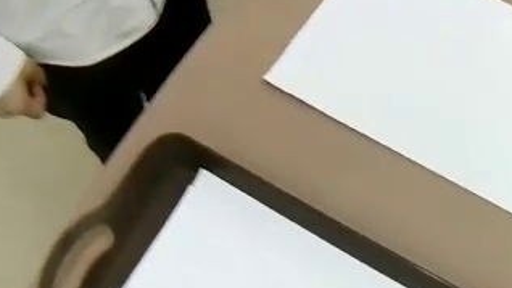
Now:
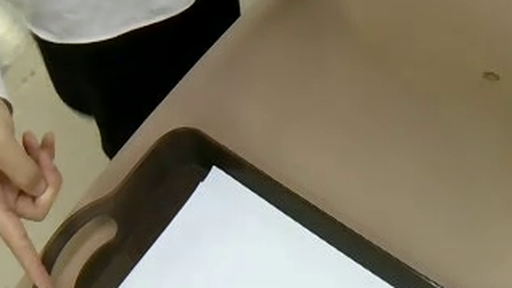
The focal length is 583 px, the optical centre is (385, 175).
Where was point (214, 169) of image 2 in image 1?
[202, 172]
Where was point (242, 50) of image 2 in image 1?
[223, 52]
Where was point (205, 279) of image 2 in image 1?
[202, 280]
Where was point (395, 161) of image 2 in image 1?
[379, 152]
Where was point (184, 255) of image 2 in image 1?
[180, 258]
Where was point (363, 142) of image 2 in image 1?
[347, 135]
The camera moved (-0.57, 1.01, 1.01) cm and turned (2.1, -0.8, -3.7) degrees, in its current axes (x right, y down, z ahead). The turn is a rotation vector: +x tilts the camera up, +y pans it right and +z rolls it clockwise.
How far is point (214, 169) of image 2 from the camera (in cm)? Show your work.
In image 1: (202, 172)
Lens distortion: too large to triangulate
Depth by eye ≈ 47.9 cm
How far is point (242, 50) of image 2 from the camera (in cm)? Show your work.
In image 1: (223, 52)
Lens distortion: too large to triangulate
Depth by eye ≈ 53.6 cm
